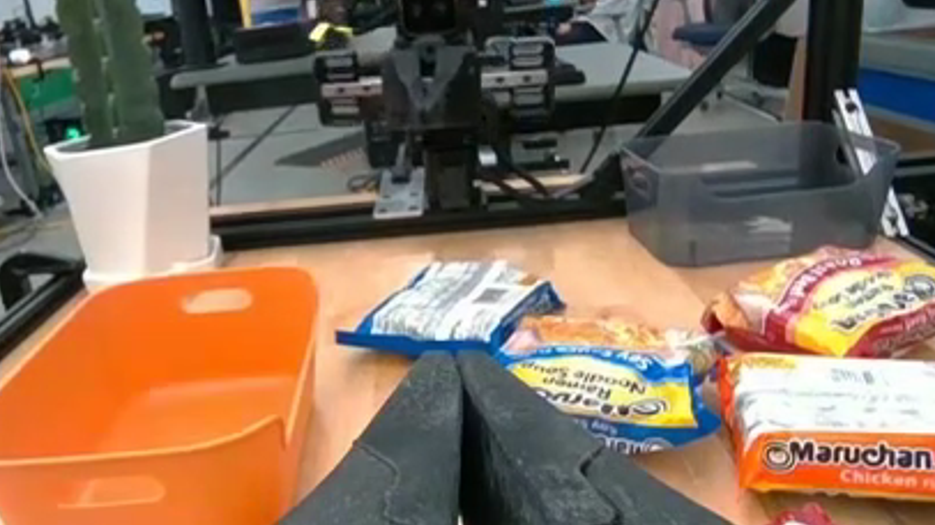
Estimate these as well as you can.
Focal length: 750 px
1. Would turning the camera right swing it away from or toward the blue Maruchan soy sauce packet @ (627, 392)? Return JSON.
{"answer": "toward"}
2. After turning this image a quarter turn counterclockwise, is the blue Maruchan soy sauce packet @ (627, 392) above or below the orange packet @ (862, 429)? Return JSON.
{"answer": "below"}
